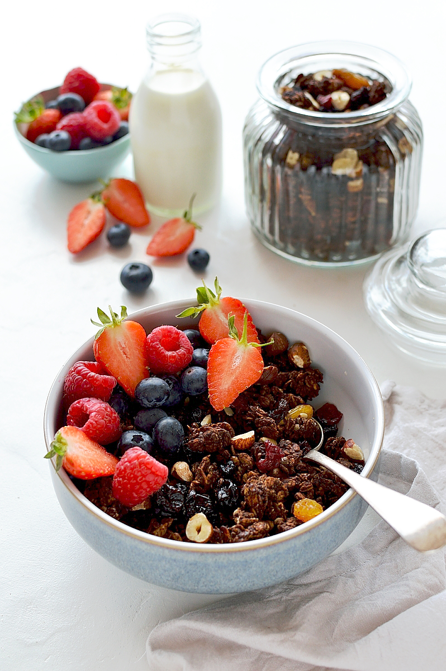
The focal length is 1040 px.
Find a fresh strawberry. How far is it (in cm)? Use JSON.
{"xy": [232, 366], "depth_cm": 50.7}
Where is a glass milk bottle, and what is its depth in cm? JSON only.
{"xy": [175, 123], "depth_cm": 67.9}
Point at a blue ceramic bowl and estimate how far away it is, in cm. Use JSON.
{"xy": [251, 553], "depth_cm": 43.5}
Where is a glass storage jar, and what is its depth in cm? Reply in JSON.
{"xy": [309, 156], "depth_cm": 61.3}
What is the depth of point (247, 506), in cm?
46.7
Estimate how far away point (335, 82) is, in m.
0.642
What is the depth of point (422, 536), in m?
0.419
